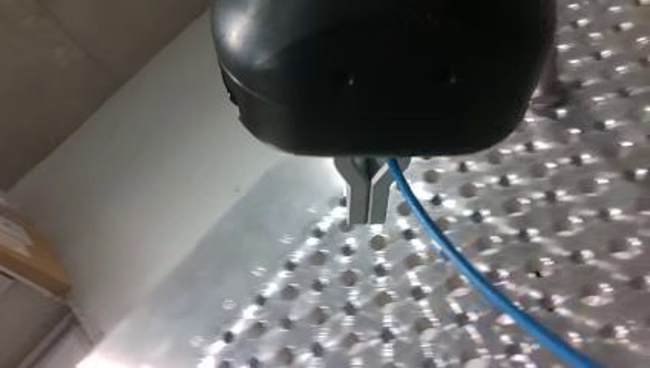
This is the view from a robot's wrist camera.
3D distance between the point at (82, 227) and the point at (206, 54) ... 93.8cm
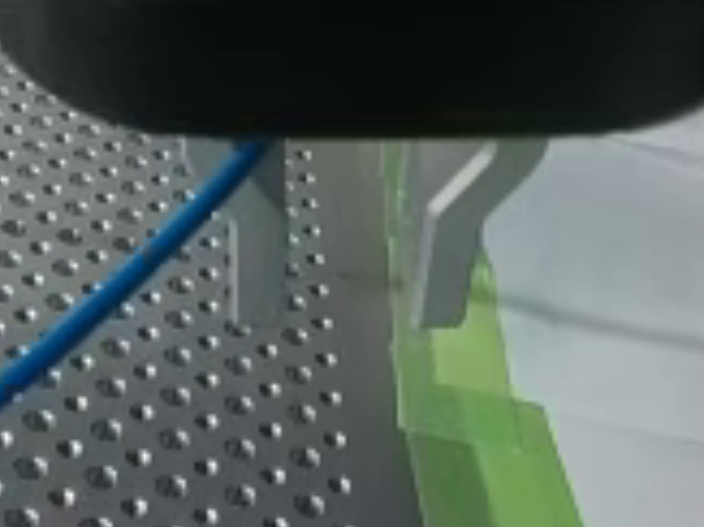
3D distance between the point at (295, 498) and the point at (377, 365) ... 7.6cm
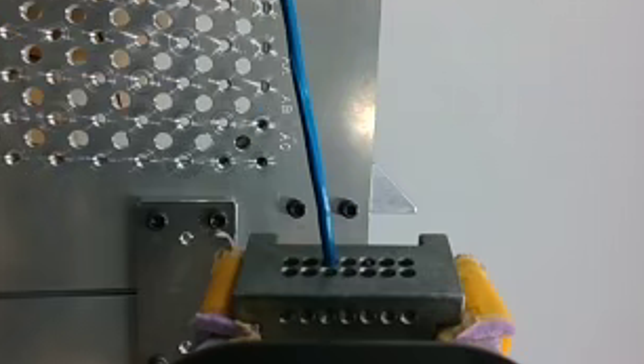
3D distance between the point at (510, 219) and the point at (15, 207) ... 86.6cm
